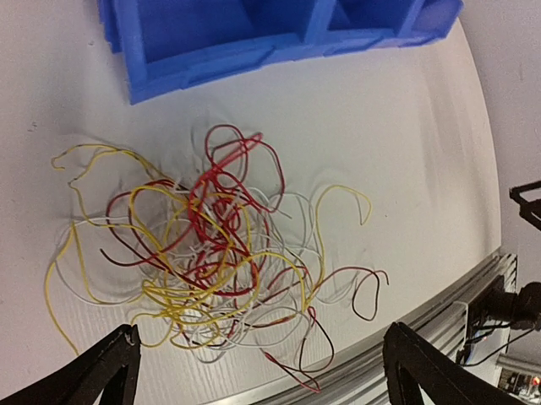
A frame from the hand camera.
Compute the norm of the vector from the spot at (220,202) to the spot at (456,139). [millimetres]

about 433 mm

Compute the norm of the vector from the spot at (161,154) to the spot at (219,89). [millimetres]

about 78 mm

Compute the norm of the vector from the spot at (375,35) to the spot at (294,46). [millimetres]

about 122 mm

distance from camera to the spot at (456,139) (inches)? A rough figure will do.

about 17 in

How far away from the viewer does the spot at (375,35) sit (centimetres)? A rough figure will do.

about 26 cm

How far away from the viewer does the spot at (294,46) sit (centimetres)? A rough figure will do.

about 21 cm

